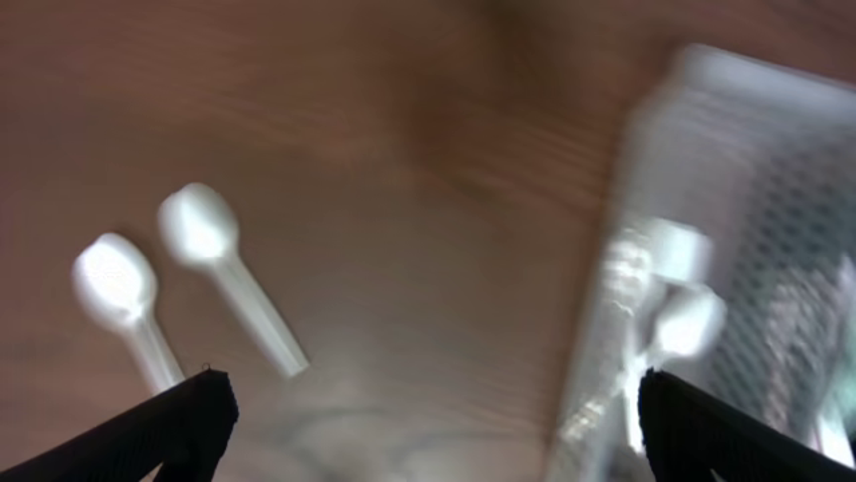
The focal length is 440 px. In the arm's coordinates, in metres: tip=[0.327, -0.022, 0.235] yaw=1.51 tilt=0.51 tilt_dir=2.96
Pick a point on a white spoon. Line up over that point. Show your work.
White spoon: pixel (197, 218)
Where the gripper would land: (408, 301)
Error right in the image ~ -0.163 m
Error up in the image ~ 0.062 m
Image right, in the arm's axes = (cos(yaw), sin(yaw)) = (cos(1.51), sin(1.51)) = (0.061, 0.998)
Image up, in the arm's axes = (-sin(yaw), cos(yaw)) = (-0.998, 0.061)
Move = error right * image right + error up * image up = -0.163 * (0.061, 0.998) + 0.062 * (-0.998, 0.061) = (-0.072, -0.159) m
Goal = tip + move = (0.327, -0.022) + (-0.072, -0.159) = (0.255, -0.181) m
Length of the move = sqrt((-0.072)**2 + (-0.159)**2) = 0.175 m
Already lined up (within 0.02 m)? 0.175 >= 0.02, so no
